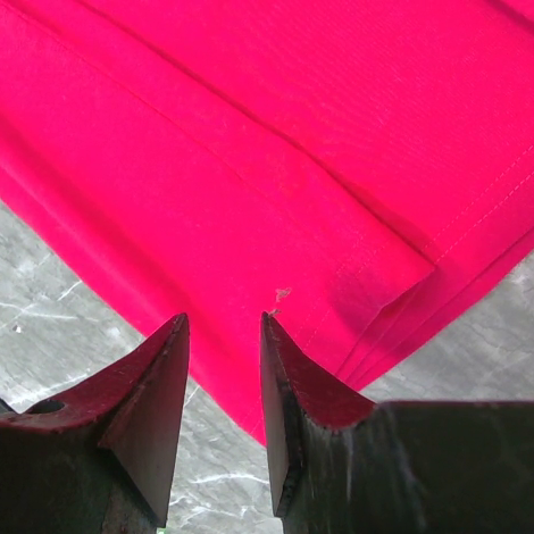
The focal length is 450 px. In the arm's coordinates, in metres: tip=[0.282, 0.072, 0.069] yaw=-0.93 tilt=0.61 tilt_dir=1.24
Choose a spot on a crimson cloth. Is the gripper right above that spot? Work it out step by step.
Crimson cloth: pixel (341, 165)
Spot straight below the gripper: (275, 267)
Offset right in the image ≈ 0.025 m
Offset up in the image ≈ 0.045 m
Image right, in the arm's axes = (cos(yaw), sin(yaw)) = (cos(-0.93), sin(-0.93)) = (0.598, -0.802)
Image up, in the arm's axes = (-sin(yaw), cos(yaw)) = (0.802, 0.598)
Move = offset right × image right + offset up × image up = 0.025 × (0.598, -0.802) + 0.045 × (0.802, 0.598) = (0.051, 0.007) m
New position = tip + move = (0.282, 0.072) + (0.051, 0.007) = (0.333, 0.079) m
Length of the move = √(0.051² + 0.007²) = 0.051 m
Lined up (within 0.02 m)? 0.051 ≥ 0.02, so no
